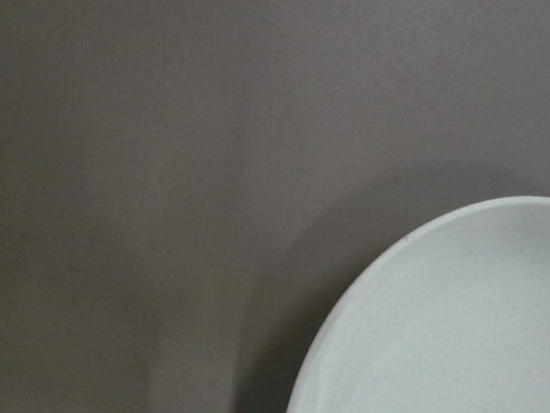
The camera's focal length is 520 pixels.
Comparing the spot at column 496, row 282 with the spot at column 123, row 193, the object at greater depth is the spot at column 496, row 282.
Straight-line distance, the spot at column 123, row 193 to the spot at column 255, row 201: 2 inches.
Of the spot at column 17, row 335 and the spot at column 527, row 282, the one in front from the camera's view is the spot at column 17, row 335.
Checking the spot at column 9, row 156 against the spot at column 509, row 220, the one with less depth is the spot at column 9, row 156.
The camera sees the spot at column 255, row 201 at a depth of 8 inches.
The estimated distance from the spot at column 17, row 335 to the spot at column 509, row 220 is 7 inches.
